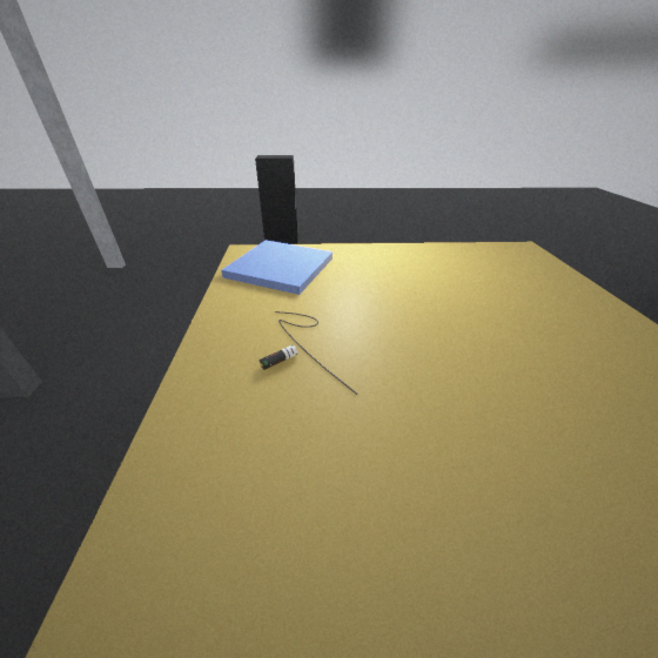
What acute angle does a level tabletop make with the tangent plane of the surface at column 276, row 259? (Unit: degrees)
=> 0 degrees
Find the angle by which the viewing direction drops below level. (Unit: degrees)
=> 37 degrees
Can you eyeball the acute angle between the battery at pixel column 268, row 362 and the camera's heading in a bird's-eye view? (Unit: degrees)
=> 53 degrees
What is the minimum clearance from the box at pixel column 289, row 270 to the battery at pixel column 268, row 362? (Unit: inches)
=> 8 inches
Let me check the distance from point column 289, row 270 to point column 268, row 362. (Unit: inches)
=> 14 inches
